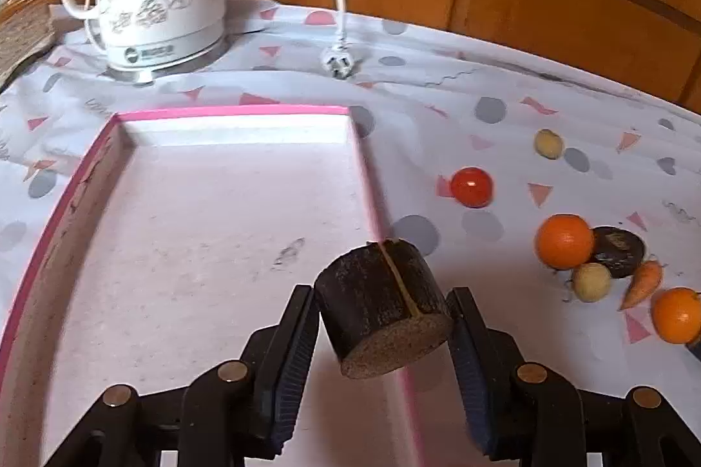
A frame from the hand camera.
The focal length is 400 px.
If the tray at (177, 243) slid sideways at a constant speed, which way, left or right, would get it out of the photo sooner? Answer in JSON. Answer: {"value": "left"}
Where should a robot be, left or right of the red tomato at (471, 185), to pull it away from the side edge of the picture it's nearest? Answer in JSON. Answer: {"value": "left"}
